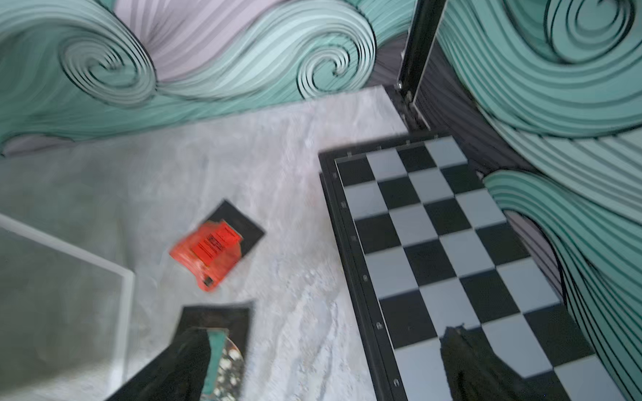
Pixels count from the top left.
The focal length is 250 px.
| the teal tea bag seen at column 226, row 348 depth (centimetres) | 23.7 |
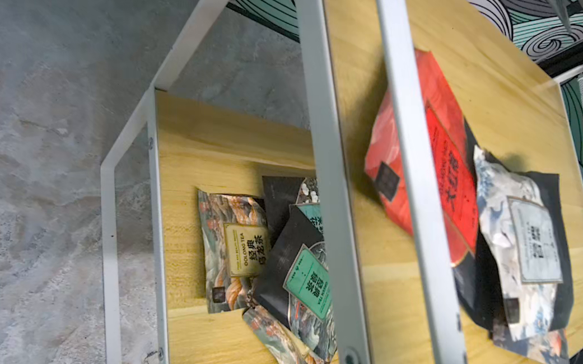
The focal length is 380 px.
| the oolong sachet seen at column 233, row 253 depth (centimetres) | 26.9 |
